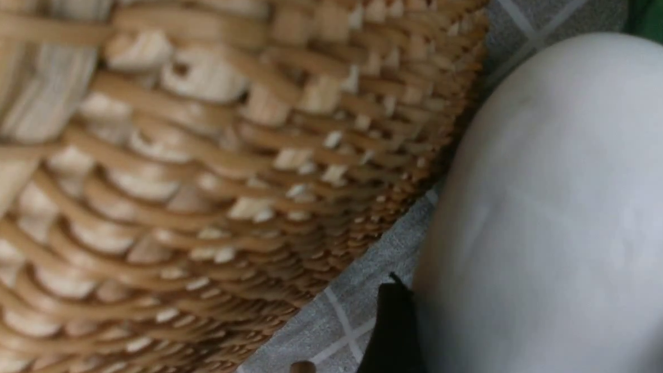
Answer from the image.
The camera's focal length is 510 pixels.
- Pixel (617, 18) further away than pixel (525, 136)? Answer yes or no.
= Yes
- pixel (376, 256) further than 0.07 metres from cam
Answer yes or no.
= Yes
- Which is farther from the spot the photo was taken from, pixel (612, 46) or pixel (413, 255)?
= pixel (413, 255)
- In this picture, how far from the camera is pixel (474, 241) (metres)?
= 0.094
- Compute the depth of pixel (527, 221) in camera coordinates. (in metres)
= 0.089
